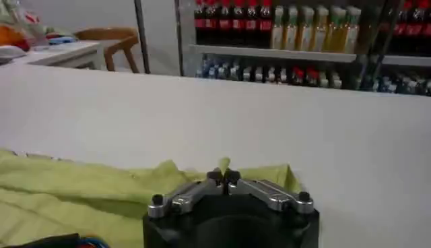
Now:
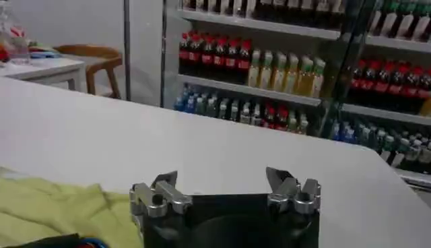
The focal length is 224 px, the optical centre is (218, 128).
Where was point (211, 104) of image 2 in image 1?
[234, 73]
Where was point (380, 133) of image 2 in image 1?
[429, 85]
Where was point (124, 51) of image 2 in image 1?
[138, 29]
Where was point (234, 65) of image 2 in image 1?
[255, 27]
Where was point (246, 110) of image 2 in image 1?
[272, 76]
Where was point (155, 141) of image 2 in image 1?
[181, 111]
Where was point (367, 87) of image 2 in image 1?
[414, 32]
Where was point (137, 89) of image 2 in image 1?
[155, 68]
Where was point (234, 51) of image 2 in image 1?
[253, 11]
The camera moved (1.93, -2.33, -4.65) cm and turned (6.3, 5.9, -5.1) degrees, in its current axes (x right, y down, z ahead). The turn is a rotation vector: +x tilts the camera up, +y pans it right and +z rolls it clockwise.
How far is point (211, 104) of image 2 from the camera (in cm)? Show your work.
Same point in image 1: (234, 73)
Lens distortion: small
Without the rotation = (234, 73) rotated by (-6.3, -5.9, 5.1) degrees = (214, 99)
Shift in y = 99 − 104 = -5 px, too small to triangulate
Depth by eye ≈ 139.7 cm
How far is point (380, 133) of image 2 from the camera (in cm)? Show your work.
Same point in image 1: (429, 85)
Lens distortion: small
Without the rotation = (429, 85) rotated by (-6.3, -5.9, 5.1) degrees = (389, 129)
Shift in x = 389 − 380 = 9 px, too small to triangulate
Depth by eye ≈ 129.3 cm
